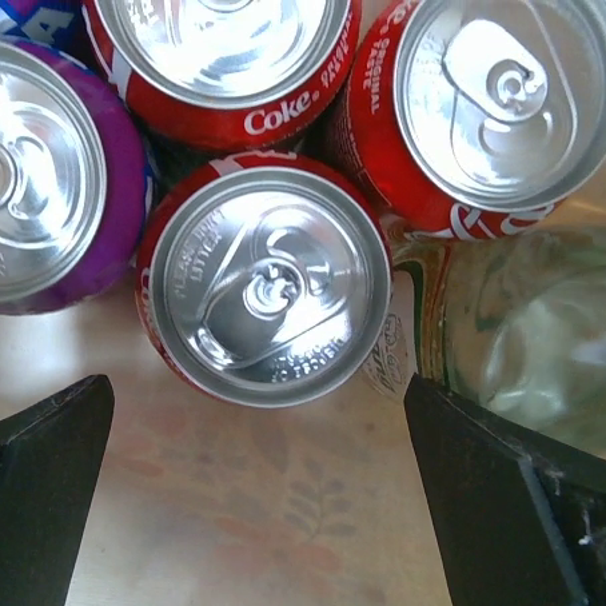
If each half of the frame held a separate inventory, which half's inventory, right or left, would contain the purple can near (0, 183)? left
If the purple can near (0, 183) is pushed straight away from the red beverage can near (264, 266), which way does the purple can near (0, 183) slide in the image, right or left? left
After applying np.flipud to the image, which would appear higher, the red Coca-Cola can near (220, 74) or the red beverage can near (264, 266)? the red beverage can
